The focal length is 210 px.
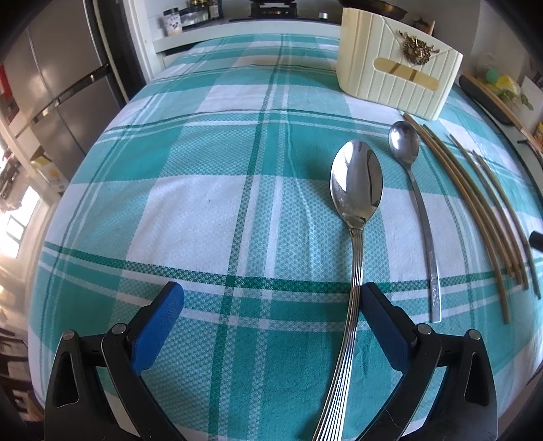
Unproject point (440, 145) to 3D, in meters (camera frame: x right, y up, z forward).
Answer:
(0.210, 0.098, 0.181)

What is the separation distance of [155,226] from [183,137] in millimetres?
100

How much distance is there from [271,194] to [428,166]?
0.16m

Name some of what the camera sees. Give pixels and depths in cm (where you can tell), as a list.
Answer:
- smaller spoon [403,139]: 15.5 cm
- teal checked tablecloth [203,189]: 14.8 cm
- large steel spoon [356,183]: 13.2 cm
- fridge [64,88]
- cream utensil holder [397,78]: 17.6 cm

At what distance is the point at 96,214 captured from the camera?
14.1 cm

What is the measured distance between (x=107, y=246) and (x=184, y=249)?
0.07m

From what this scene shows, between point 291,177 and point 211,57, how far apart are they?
0.41m

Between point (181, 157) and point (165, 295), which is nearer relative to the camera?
point (165, 295)

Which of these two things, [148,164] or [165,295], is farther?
[148,164]

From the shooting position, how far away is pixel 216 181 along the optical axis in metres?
0.15

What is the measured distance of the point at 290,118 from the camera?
19.1 centimetres

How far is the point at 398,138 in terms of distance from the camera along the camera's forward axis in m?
0.16

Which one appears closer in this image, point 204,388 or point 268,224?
point 204,388

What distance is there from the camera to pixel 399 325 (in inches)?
2.60

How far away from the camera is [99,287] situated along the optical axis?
110 mm

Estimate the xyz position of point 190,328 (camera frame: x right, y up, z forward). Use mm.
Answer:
(-44, -57, 101)

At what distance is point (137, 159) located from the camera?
0.17 m

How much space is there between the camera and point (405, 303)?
10.3cm
